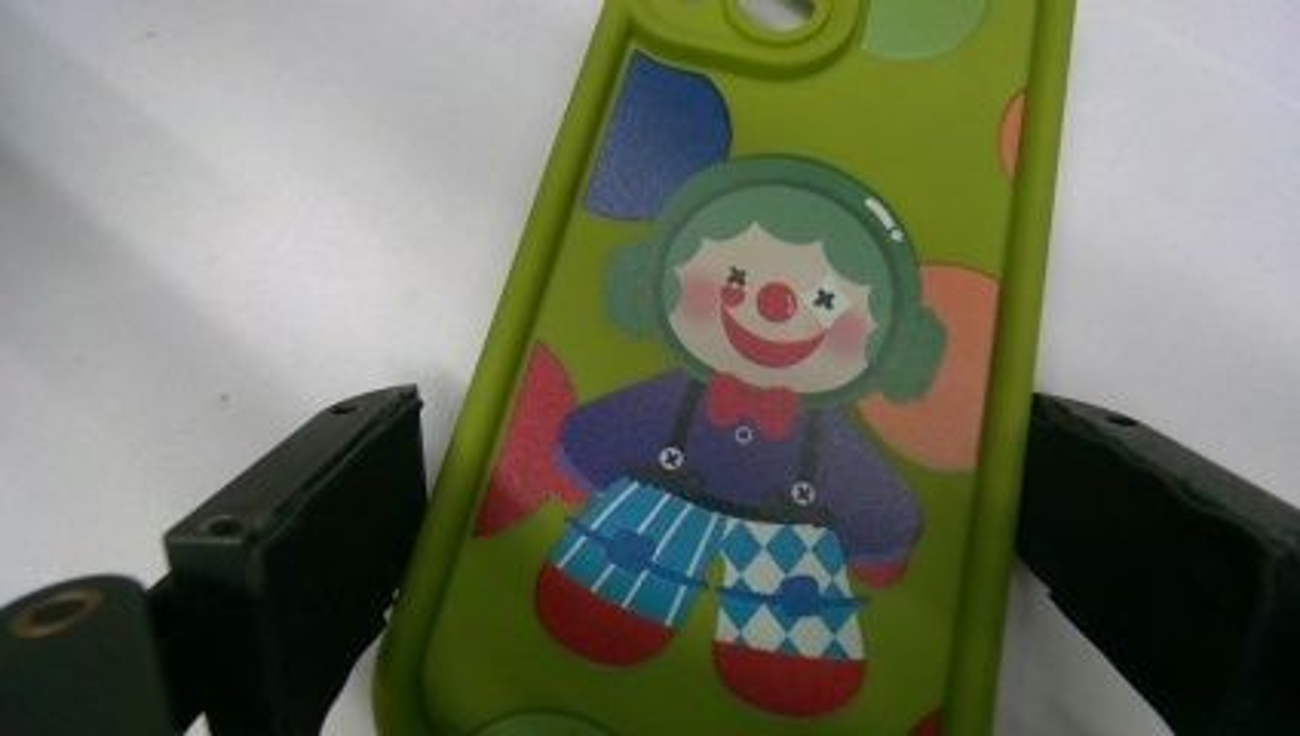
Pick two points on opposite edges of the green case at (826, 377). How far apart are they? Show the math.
Physical size ~ 7.5 cm
Opposite edges: (488, 340), (1027, 400)
Size in the image = sqrt((1027 - 488)**2 + (400 - 340)**2) = 542 px
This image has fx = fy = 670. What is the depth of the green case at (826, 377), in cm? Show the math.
Depth = focal length * physical size / size in the image = 670 * 7.5 / 542 = 9.3 cm
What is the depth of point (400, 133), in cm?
11.8
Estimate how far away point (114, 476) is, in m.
0.10
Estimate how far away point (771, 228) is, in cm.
10.0
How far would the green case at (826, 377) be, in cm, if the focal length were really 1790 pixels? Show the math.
Depth = focal length * physical size / size in the image = 1790 * 7.5 / 542 = 24.8 cm
